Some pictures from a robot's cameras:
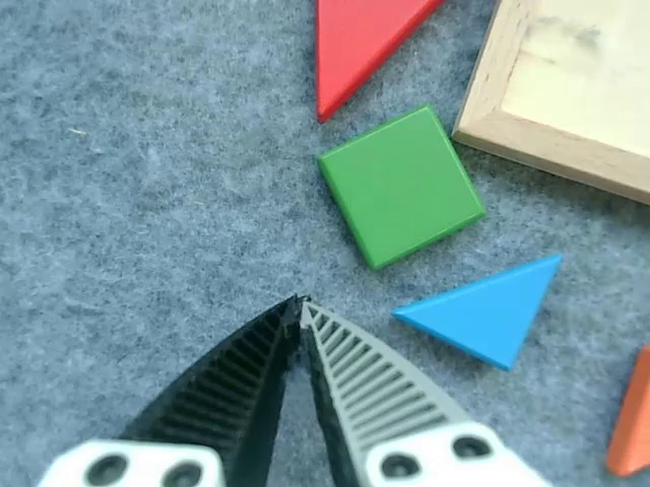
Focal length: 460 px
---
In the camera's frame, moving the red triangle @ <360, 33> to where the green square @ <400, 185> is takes 11 mm right, 43 mm down and 3 mm back.
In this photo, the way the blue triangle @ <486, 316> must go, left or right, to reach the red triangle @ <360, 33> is left.
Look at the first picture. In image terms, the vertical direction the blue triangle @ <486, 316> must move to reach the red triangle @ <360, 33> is up.
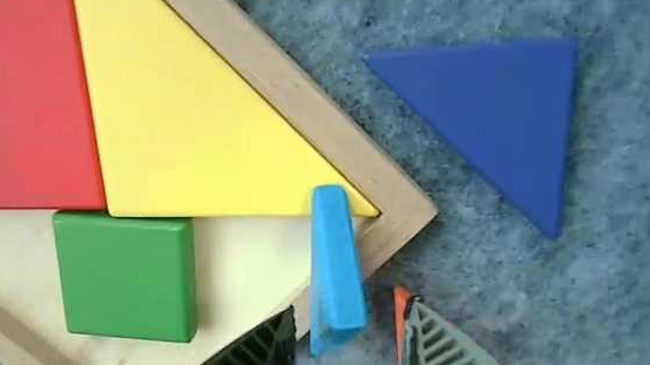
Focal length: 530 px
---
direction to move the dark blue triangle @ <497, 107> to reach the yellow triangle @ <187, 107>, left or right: left
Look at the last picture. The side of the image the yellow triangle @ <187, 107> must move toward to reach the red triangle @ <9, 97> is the left.
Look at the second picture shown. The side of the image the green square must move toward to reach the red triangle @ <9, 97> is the left.
